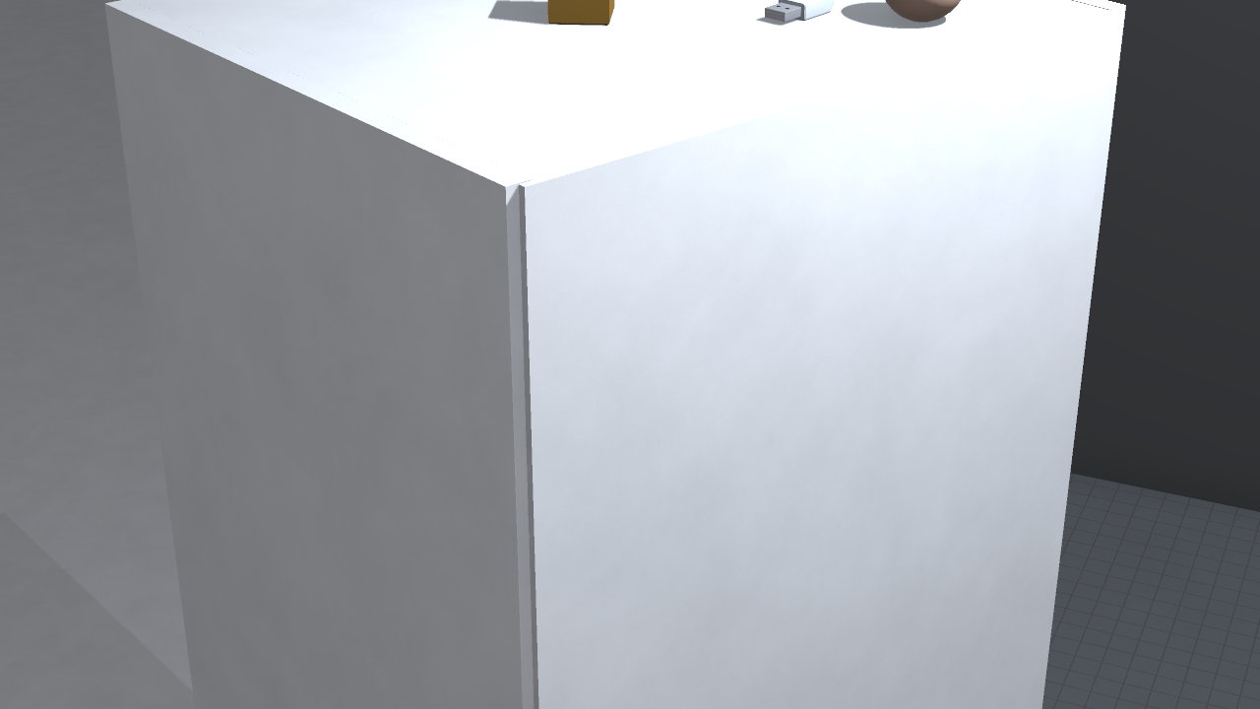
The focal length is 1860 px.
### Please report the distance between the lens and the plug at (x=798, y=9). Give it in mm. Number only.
852

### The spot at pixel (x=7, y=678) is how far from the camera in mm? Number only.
2536

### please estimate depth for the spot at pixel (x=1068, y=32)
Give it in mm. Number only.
849

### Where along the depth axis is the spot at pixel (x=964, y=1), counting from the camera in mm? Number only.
885

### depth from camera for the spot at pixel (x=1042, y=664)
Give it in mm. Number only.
1034

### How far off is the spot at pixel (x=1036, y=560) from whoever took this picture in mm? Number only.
991

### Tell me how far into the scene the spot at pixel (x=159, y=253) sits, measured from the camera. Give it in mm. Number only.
917

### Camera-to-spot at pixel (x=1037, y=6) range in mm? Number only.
878

